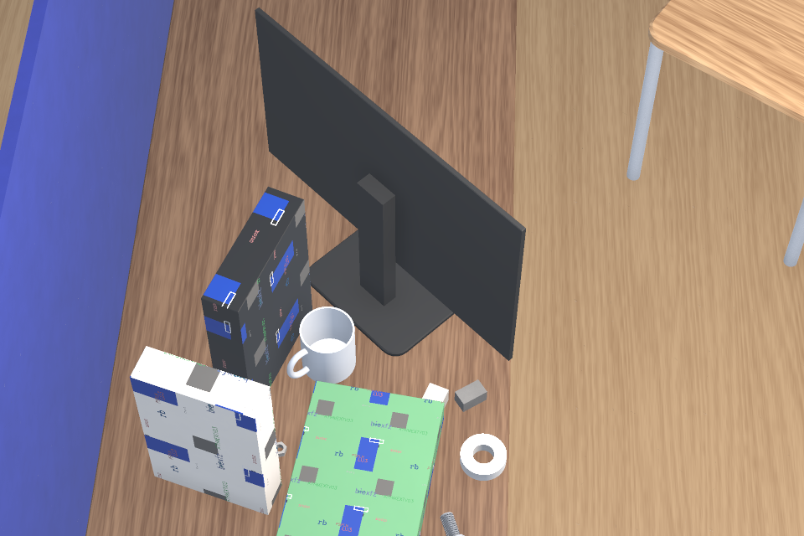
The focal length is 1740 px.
Tell me: the surface at 119,192 or the block at 471,395, which is nearer the camera?
the block at 471,395
Work out how far the box at 208,429 is from the block at 471,395. No need to be exact.
0.4 meters
Depth estimate for the mug at 326,346, please. No need to be exact.
2.7 meters
What's the camera's distance to the box at 208,429? No need to be exact.
2.4 meters
So how far is the mug at 326,346 from the surface at 230,408? No need to be exact.
0.4 meters
Say which is nearer to the lens: the surface at 230,408 or the surface at 302,167.
the surface at 230,408
what depth is the surface at 286,518 at
No need to be exact.
2.5 meters
